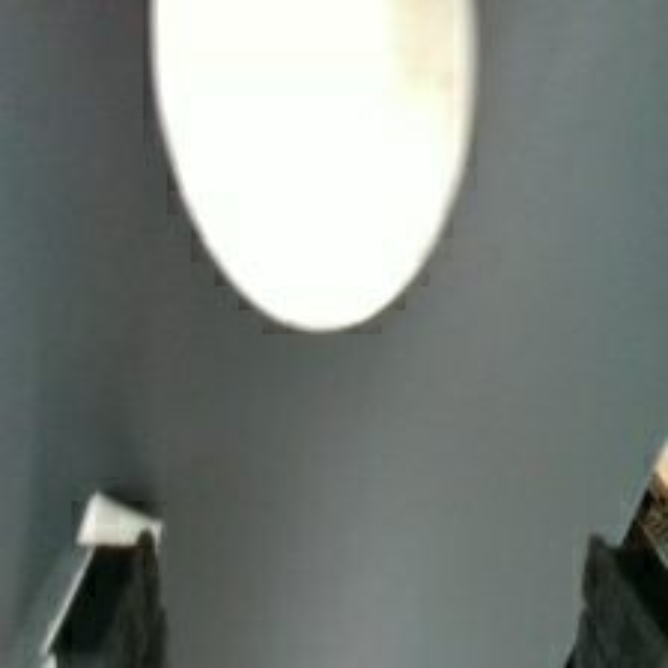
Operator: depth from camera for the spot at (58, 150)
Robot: approx. 0.125 meters
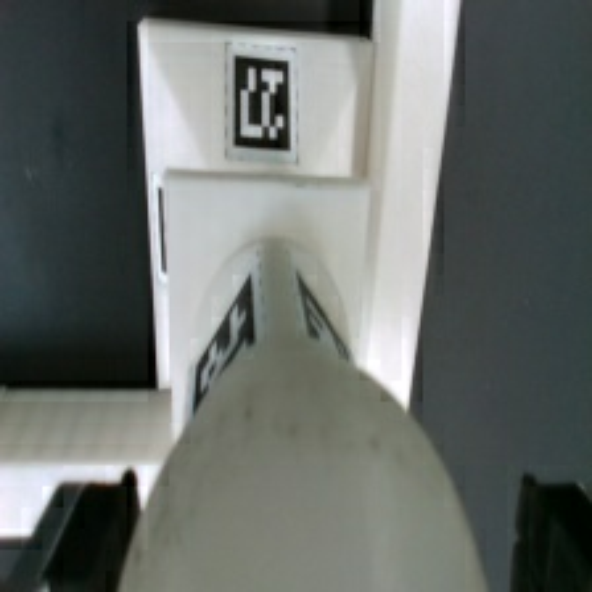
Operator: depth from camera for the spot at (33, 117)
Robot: approx. 0.157 meters
